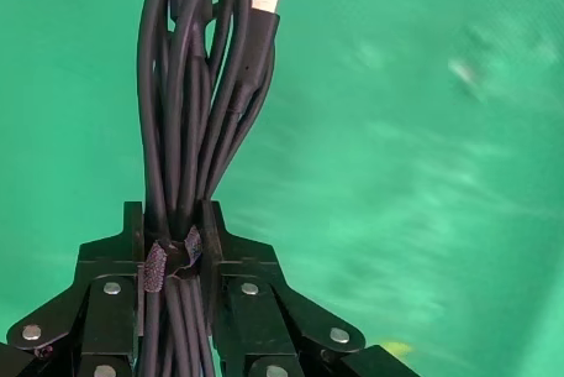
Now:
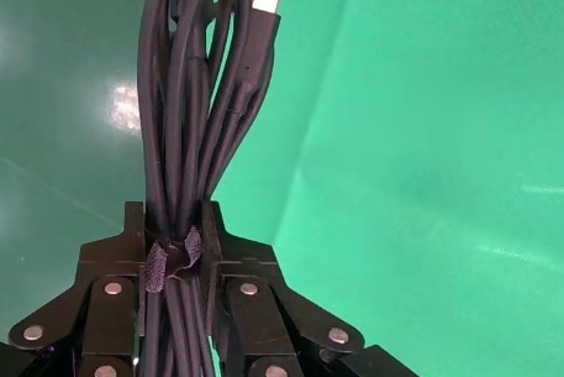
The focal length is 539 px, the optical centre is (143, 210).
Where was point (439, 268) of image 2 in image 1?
hidden
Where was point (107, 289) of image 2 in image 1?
on the gripper
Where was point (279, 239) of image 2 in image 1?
out of view
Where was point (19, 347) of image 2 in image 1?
on the gripper
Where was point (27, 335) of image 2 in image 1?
on the gripper
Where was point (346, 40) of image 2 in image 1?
out of view
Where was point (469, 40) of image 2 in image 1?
out of view
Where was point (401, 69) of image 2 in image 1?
out of view
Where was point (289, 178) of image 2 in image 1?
out of view
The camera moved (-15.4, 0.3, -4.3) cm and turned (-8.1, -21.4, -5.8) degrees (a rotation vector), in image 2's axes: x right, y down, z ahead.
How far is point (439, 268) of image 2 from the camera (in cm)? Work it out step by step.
In image 1: hidden, so can't triangulate
Depth by eye ≈ 33.6 cm
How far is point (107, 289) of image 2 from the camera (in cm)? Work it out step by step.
In image 1: it moves with the camera, so can't triangulate
Depth by eye ≈ 11.9 cm
